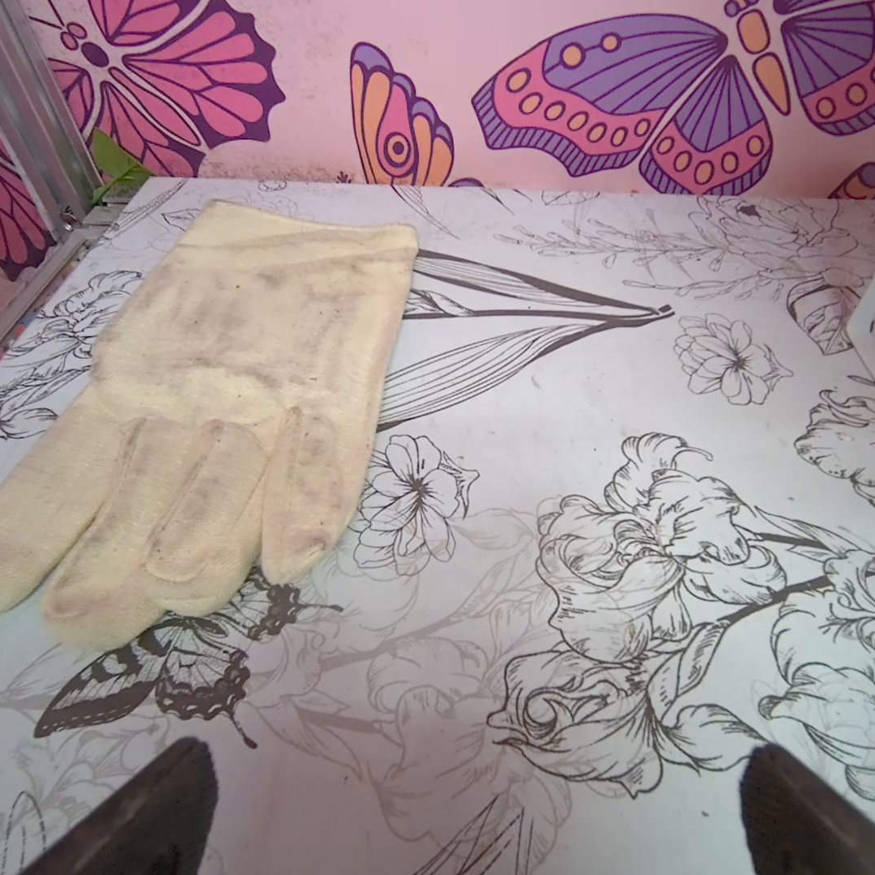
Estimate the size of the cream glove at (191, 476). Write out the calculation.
Actual span: about 24.5 cm
Edge pixels: (69, 643), (373, 227)
Span in pixels = sqrt((373 - 69)^2 + (643 - 227)^2) = 515 px
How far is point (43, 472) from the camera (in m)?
0.21
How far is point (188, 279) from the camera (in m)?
0.28
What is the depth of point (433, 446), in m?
0.23
